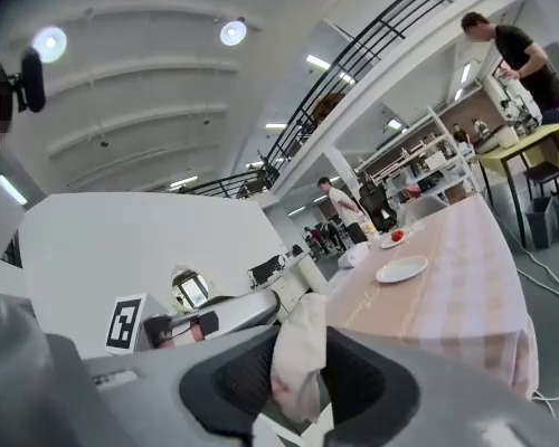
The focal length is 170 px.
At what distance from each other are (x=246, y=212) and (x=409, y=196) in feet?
11.27

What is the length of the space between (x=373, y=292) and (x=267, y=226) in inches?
104.26

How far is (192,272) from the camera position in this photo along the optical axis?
216.3cm

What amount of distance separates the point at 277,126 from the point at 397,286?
18.745 feet

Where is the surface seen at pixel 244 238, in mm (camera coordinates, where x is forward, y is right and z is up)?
(2688, -565, -236)

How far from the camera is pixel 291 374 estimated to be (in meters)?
0.07

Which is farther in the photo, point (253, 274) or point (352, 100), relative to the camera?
point (352, 100)

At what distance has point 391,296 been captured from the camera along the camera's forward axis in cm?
34.7

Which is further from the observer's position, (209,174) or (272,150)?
(209,174)

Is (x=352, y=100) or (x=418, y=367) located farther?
(x=352, y=100)

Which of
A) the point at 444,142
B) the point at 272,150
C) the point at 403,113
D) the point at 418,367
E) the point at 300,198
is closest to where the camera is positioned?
the point at 418,367

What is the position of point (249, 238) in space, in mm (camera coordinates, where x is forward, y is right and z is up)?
(2736, -483, -241)

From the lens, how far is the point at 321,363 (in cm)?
6.9

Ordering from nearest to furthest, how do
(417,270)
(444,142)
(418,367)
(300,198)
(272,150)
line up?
1. (418,367)
2. (417,270)
3. (444,142)
4. (272,150)
5. (300,198)

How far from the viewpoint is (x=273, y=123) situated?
4926 millimetres

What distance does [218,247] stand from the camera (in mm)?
2441

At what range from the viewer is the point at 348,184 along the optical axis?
342.6 cm

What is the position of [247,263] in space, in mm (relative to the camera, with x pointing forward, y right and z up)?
(2504, -489, -593)

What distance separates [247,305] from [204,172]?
24.031 ft

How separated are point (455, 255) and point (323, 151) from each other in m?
3.74

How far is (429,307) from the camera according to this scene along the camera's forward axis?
0.745ft

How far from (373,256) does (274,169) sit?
4.83 meters

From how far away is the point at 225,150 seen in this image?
19.226ft
